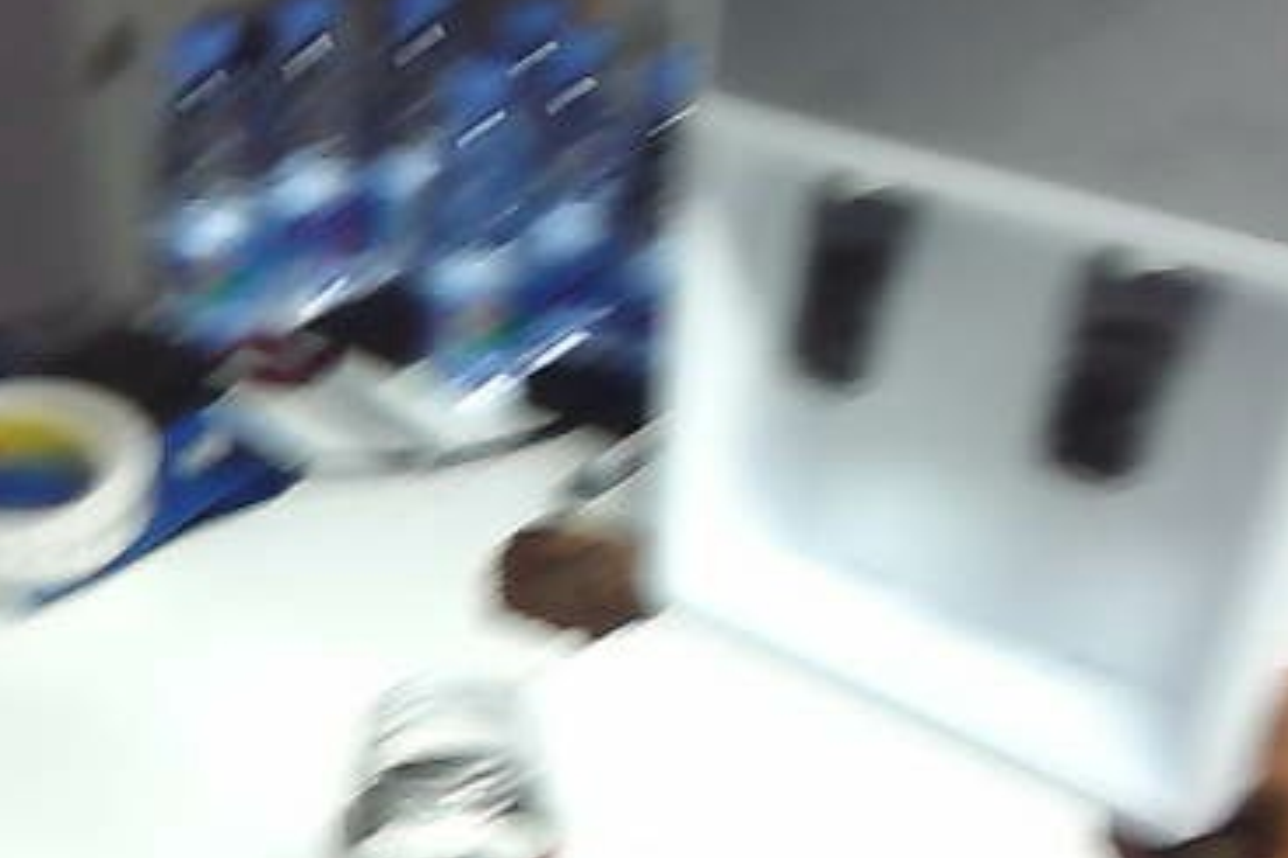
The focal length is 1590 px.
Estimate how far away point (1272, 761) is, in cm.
57.7
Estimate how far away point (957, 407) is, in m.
0.606
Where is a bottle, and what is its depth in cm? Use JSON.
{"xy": [208, 211], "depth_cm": 87.2}
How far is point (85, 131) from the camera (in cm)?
203.2
